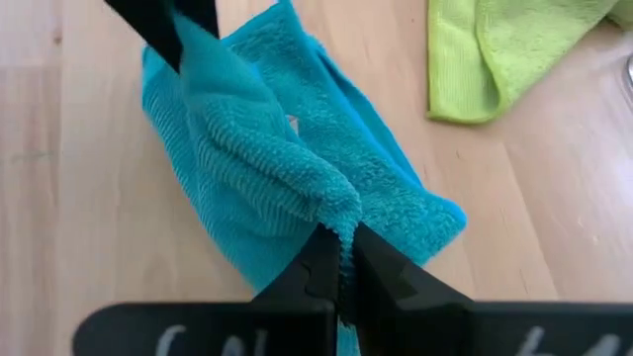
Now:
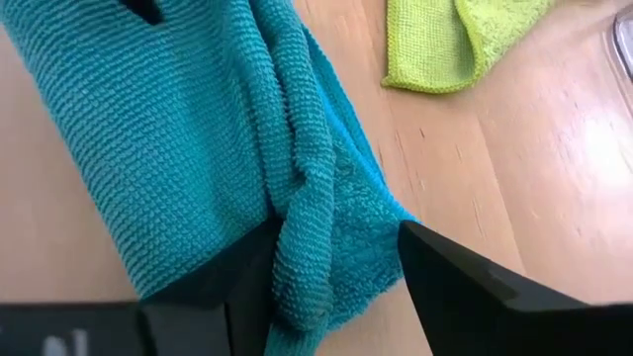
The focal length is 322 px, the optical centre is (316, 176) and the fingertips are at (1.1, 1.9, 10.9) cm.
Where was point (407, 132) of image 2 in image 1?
[446, 153]
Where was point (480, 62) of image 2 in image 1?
[503, 99]
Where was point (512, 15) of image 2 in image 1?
[531, 61]
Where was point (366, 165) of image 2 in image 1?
[406, 176]
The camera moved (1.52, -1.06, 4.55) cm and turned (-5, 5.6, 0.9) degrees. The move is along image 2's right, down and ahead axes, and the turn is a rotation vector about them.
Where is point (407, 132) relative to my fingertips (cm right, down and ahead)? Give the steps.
Match in image 1: (446, 153)
Lens distortion: small
Without the rotation = (446, 153) rotated by (5, -5.6, -0.9) degrees = (411, 124)
Parallax in y = 124 − 132 = -8 px, too small to triangulate
Estimated depth ≈ 13.9 cm
Right of the camera = (x − centre x) × depth / focal length = (407 − 316) × 13.9 / 322 = 3.9 cm
Down from the camera = (y − centre y) × depth / focal length = (132 − 176) × 13.9 / 322 = -1.9 cm
Offset = (right, down, depth) − fingertips = (3.9, -1.9, 13.9) − (1.1, 1.9, 10.9) = (2.8, -3.8, 3.0) cm
If I closed now, would that point be between the fingertips? no
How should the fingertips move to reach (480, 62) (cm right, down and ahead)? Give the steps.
Match in image 1: (503, 99)
Lens distortion: small
Without the rotation = (503, 99) rotated by (5, -5.6, -0.9) degrees = (466, 71)
Parallax in x = 466 − 480 = -14 px
Pixels from centre = 466 − 316 = 150 px
Depth = (focal length × move right − pixels from centre × move ahead) / parallax = (322 × 1.52 − 150 × 4.55) / (-14) = (489.44 − 682.5) / (-14) = -193.06 / (-14) = 13.8 cm
Right of the camera = (x − centre x) × depth / focal length = (480 − 316) × 13.8 / 322 = 7.0 cm
Down from the camera = (y − centre y) × depth / focal length = (62 − 176) × 13.8 / 322 = -4.9 cm
Offset = (right, down, depth) − fingertips = (7.0, -4.9, 13.8) − (1.1, 1.9, 10.9) = (5.9, -6.8, 2.9) cm
If I closed now, would that point be between the fingertips? no
